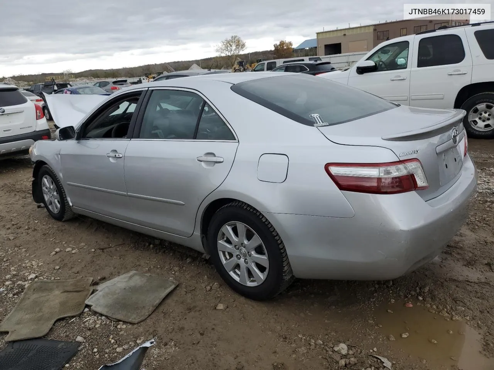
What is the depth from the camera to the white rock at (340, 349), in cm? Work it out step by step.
Edges: (333, 349), (348, 349)
Physical span parallel to the image plane: about 8.8 cm
Apparent span = 348 - 333 = 15 px
Focal length: about 400 px
Depth = focal length * physical span / apparent span = 400 * 8.8 / 15 = 234.7 cm
